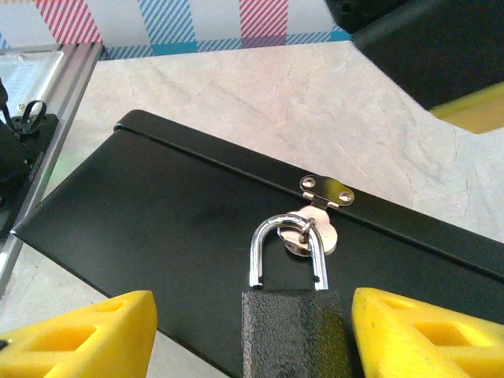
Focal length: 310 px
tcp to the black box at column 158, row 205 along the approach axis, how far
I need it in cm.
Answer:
5.1 centimeters
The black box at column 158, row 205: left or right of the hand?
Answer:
left
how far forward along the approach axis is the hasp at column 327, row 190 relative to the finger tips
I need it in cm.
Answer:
4.8 centimeters
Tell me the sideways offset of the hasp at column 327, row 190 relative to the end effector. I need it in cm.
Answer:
right: 3.1 centimeters
